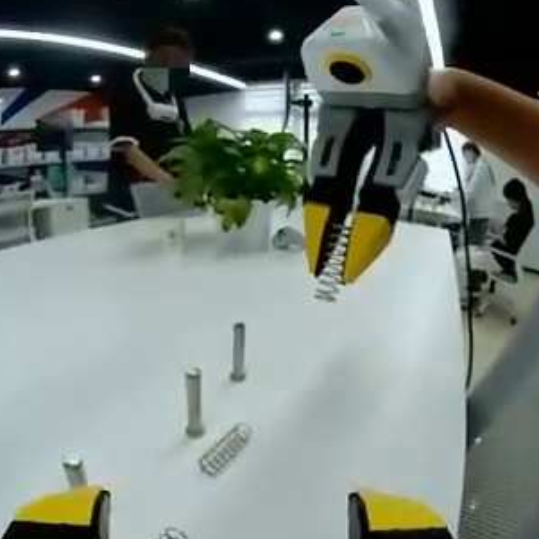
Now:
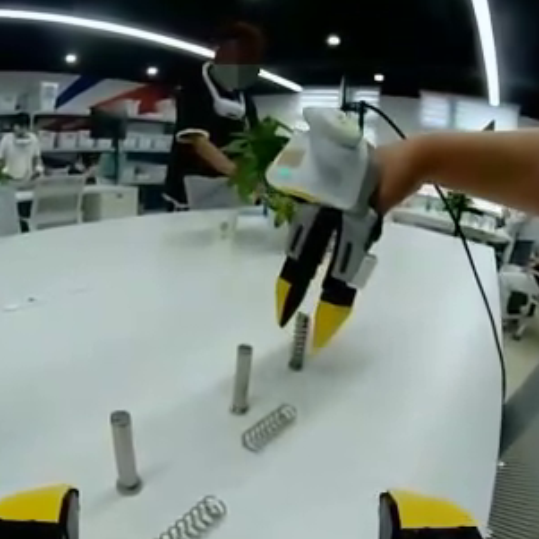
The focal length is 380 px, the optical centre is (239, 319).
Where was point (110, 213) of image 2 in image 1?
[61, 228]
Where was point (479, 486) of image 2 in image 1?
[447, 488]
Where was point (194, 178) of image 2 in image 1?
[140, 185]
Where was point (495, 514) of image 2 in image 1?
[466, 512]
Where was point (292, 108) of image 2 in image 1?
[235, 106]
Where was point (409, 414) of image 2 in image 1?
[369, 418]
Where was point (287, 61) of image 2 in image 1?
[224, 60]
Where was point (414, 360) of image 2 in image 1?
[372, 360]
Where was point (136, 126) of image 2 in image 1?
[83, 135]
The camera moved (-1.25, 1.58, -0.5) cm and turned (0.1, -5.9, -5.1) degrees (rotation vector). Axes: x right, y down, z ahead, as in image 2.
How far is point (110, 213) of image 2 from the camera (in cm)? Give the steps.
Match in image 1: (61, 228)
Lens distortion: too large to triangulate
Depth ≈ 305.0 cm
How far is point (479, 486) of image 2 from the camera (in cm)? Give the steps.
Match in image 1: (447, 488)
Lens distortion: too large to triangulate
Depth ≈ 22.2 cm
